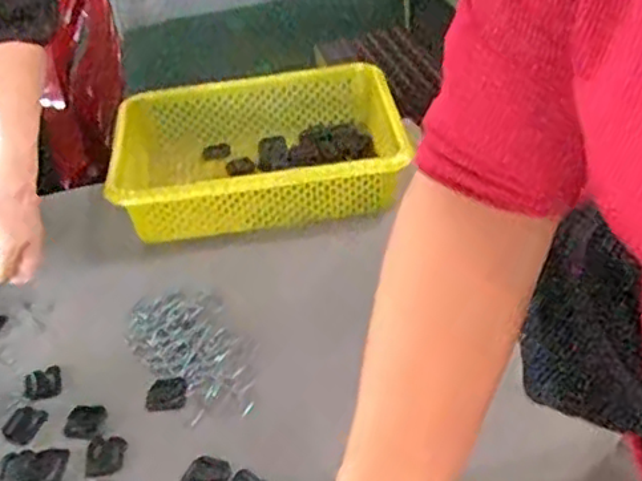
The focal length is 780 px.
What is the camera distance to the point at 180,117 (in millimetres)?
1116

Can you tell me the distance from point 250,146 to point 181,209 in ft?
0.812

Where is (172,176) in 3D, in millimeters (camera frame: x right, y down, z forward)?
(-214, -93, 1120)

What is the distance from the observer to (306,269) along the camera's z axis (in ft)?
3.140

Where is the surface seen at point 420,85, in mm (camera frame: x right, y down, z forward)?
(293, -456, 2327)

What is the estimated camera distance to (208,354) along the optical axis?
2.641 ft

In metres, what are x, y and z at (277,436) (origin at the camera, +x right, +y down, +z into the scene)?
(-0.051, 0.227, 0.906)

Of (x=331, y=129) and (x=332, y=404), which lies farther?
(x=331, y=129)

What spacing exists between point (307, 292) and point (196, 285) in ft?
0.452

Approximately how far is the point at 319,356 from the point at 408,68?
1670mm

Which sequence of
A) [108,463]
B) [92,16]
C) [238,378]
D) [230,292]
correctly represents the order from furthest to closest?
[92,16] > [230,292] > [238,378] > [108,463]

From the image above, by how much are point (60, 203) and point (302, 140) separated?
354 millimetres

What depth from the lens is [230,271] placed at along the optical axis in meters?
0.921

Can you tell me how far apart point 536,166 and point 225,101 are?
783mm

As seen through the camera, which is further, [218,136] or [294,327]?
[218,136]

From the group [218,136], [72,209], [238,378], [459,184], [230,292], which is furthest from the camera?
[218,136]

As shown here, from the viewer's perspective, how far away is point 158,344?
0.817 m

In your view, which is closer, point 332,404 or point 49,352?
point 49,352

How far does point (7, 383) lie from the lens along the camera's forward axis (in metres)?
0.800

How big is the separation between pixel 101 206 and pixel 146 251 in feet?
0.348

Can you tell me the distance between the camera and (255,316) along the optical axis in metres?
0.913

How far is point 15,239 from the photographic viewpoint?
85.2 cm

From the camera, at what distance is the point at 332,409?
0.944 meters
